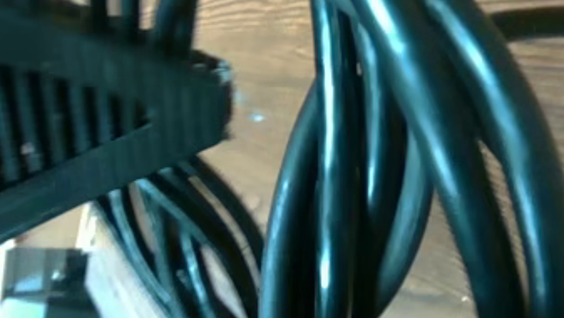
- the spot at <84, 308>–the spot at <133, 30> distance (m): 3.636
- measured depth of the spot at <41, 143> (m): 0.109
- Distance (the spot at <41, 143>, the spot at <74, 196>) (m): 0.012
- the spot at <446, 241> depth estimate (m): 0.245
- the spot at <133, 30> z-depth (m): 0.116
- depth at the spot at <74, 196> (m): 0.111
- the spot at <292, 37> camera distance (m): 0.384
